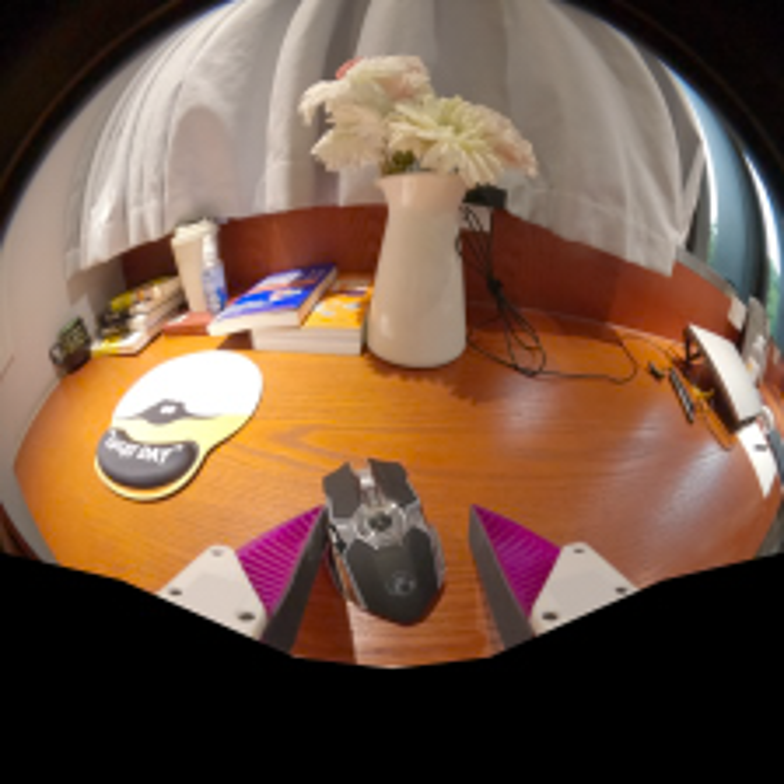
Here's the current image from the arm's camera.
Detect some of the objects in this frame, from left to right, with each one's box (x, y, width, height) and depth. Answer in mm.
1. mouse pad: [94, 350, 168, 150]; 248 mm
2. white router: [158, 546, 108, 94]; 71 mm
3. book: [161, 312, 53, 24]; 422 mm
4. clear plastic bottle: [203, 234, 25, 81]; 410 mm
5. book: [206, 262, 130, 74]; 390 mm
6. book: [252, 273, 119, 81]; 369 mm
7. white vase: [368, 172, 98, 196]; 326 mm
8. white router: [532, 542, 105, 92]; 70 mm

